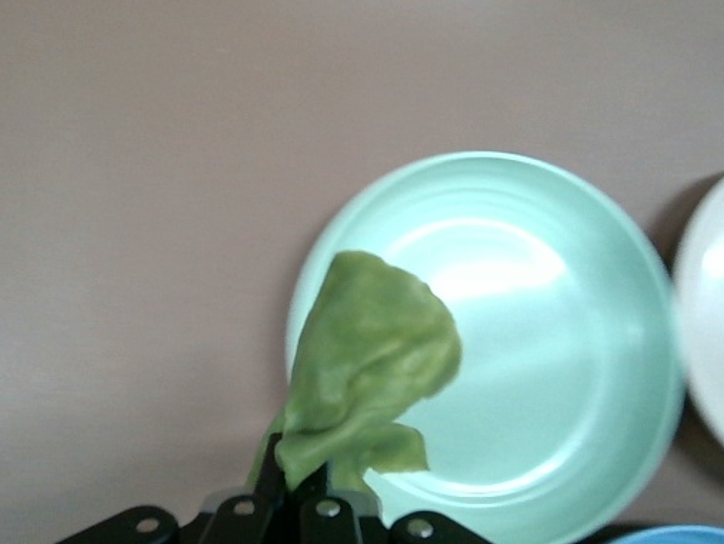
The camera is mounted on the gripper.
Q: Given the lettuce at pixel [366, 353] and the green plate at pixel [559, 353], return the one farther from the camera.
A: The green plate.
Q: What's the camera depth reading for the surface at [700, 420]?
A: That's 31.4 cm.
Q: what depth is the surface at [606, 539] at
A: It's 29.9 cm away.
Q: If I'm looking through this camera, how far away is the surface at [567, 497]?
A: 29.1 cm or so.
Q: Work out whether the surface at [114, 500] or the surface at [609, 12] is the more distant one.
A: It's the surface at [609, 12].
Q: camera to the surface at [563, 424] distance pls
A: That's 29.7 cm.
